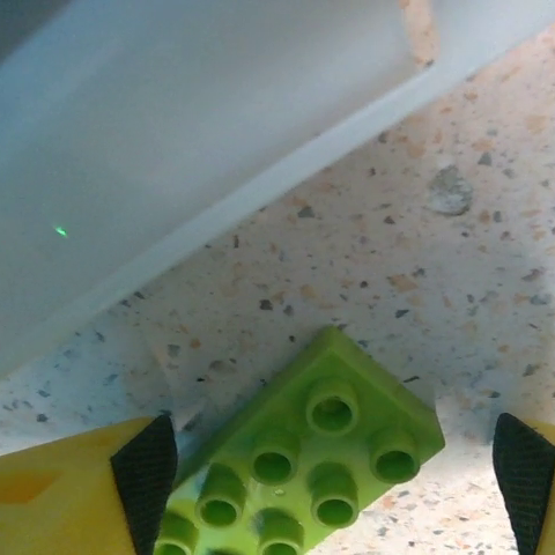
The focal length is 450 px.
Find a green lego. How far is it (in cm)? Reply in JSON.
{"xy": [335, 433], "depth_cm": 8.2}
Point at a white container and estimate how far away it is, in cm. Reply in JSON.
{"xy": [140, 124], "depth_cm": 7.1}
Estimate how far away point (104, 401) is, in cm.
9.6
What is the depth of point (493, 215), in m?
0.08
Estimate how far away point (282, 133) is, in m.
0.07
